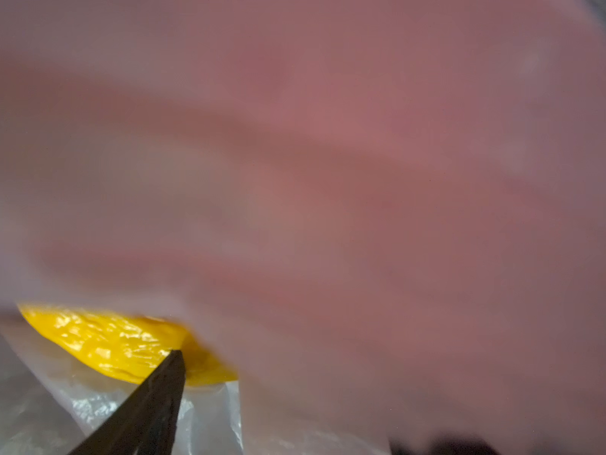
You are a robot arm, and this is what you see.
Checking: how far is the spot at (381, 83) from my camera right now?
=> about 145 mm
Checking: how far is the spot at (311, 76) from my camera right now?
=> about 136 mm
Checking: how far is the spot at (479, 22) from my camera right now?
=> about 159 mm
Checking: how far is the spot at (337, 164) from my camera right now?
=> about 141 mm
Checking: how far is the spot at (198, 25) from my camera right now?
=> about 123 mm
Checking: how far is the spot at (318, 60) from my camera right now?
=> about 137 mm
